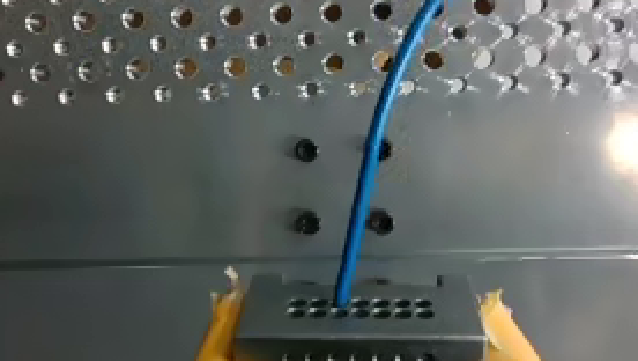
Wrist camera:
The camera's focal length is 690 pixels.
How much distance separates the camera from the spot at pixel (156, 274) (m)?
0.299 meters.
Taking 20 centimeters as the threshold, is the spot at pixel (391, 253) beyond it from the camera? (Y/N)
Y.
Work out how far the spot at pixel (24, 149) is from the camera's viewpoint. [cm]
29.9 centimeters.
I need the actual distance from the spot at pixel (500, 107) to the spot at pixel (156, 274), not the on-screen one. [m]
0.160 meters.
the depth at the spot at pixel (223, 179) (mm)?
292 millimeters.
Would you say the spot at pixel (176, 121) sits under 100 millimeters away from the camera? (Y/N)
N.
